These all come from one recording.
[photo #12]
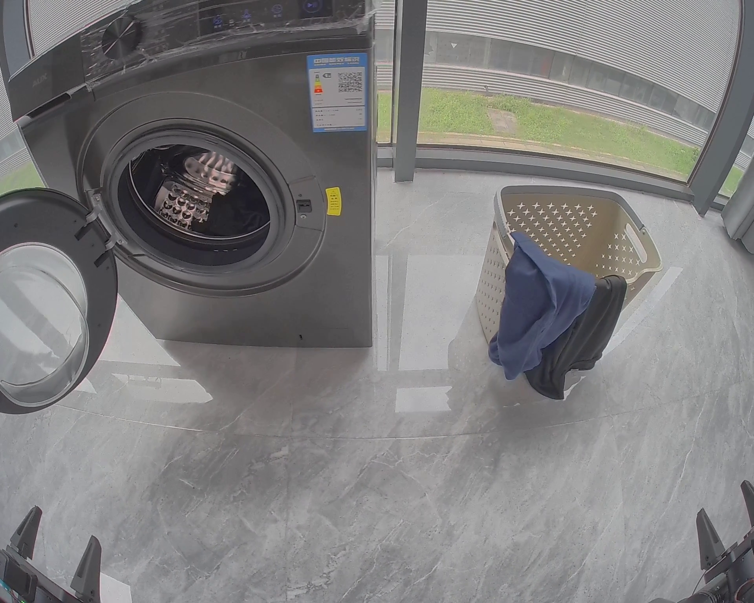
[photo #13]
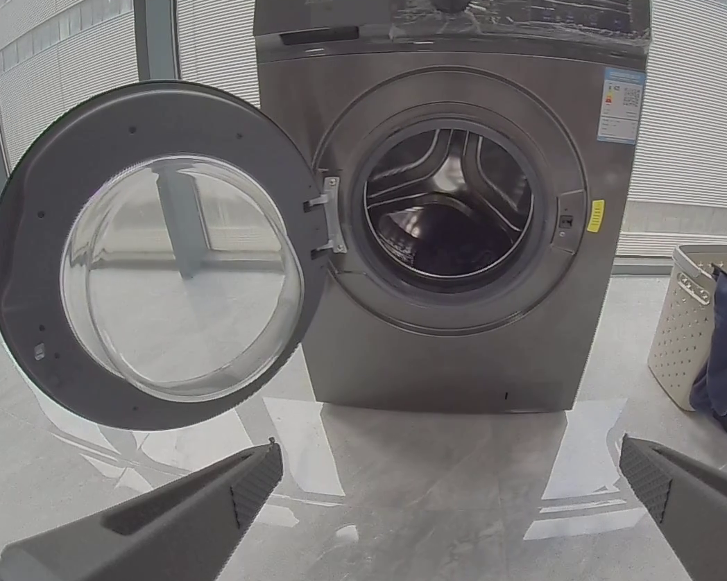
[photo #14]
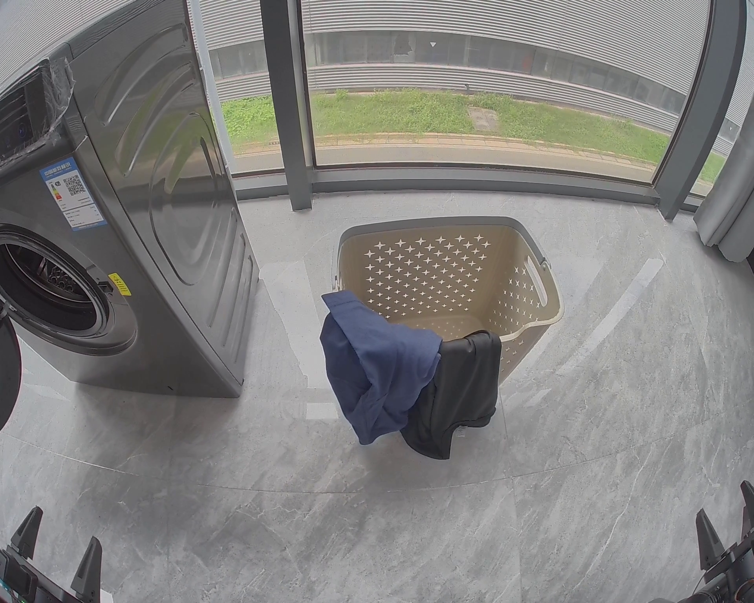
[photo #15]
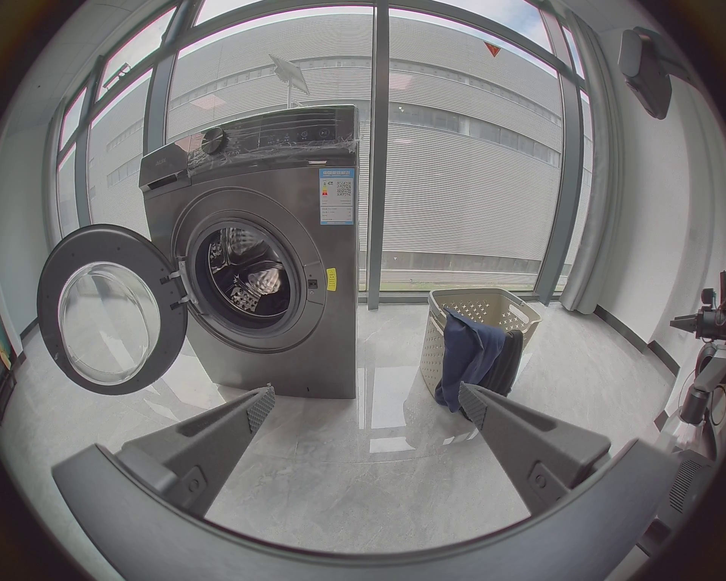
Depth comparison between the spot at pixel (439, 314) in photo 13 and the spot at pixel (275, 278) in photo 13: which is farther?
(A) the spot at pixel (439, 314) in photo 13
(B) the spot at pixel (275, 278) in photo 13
(A) the spot at pixel (439, 314) in photo 13
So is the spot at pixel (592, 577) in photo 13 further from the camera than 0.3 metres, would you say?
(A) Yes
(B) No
(A) Yes
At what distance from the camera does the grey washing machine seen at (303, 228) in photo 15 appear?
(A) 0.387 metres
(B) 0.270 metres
(A) 0.387 metres
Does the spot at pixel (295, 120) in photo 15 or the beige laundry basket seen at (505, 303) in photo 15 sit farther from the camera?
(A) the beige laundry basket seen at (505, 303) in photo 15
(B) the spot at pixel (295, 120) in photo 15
(A) the beige laundry basket seen at (505, 303) in photo 15
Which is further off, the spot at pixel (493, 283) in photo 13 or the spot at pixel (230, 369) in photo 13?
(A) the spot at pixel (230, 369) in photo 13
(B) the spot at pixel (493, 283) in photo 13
(B) the spot at pixel (493, 283) in photo 13
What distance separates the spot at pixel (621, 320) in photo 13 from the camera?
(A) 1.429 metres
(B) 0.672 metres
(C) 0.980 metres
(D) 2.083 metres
(C) 0.980 metres
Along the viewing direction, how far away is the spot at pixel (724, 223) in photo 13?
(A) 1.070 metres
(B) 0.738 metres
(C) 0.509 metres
(A) 1.070 metres
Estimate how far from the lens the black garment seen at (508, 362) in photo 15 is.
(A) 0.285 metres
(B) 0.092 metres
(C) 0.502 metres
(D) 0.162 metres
(C) 0.502 metres
